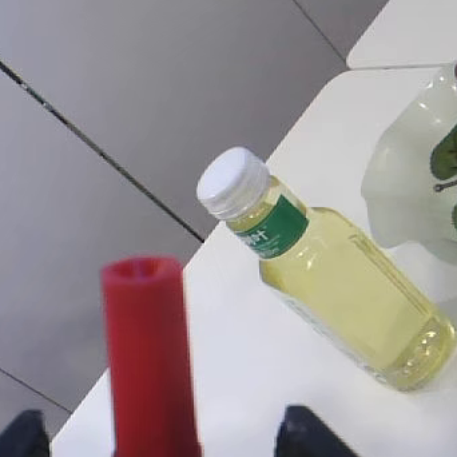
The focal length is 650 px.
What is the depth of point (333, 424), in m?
0.48
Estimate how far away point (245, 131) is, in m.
1.18
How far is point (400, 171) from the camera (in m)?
0.53
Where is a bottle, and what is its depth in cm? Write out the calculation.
Position in the image: (320, 263)
Endpoints: (289, 305), (359, 230)
Span in pixels = √((359 - 289)² + (305 - 230)²) = 103 px
True span ≈ 6.3 cm
Distance = focal length · true span / span in pixels = 650 · 6.3 / 103 = 39.8 cm
